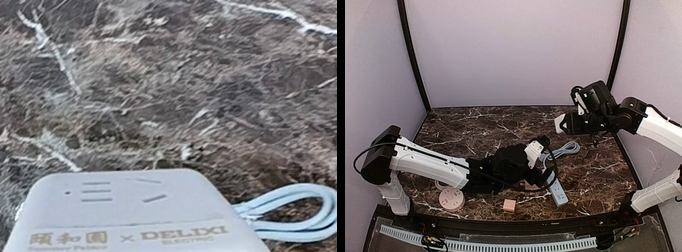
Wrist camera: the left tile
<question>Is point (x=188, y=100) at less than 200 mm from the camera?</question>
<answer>nope</answer>
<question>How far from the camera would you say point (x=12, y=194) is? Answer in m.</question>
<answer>about 0.37 m</answer>
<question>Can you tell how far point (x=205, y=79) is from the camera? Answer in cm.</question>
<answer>about 40 cm</answer>
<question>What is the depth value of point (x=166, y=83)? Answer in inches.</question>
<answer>about 16 in</answer>
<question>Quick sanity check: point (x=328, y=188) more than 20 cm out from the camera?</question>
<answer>yep</answer>
